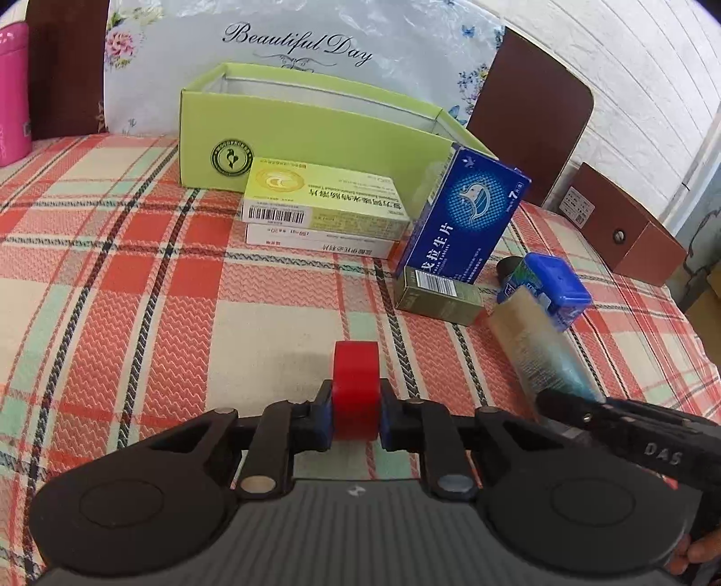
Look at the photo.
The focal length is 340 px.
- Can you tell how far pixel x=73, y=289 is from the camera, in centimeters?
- 15.9 centimeters
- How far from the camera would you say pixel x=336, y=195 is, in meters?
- 0.233 meters
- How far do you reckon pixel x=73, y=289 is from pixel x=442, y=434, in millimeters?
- 224 millimeters
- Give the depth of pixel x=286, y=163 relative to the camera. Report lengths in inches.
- 9.6 inches
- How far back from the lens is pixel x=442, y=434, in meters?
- 0.081 meters
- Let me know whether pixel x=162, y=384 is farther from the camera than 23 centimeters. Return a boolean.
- false
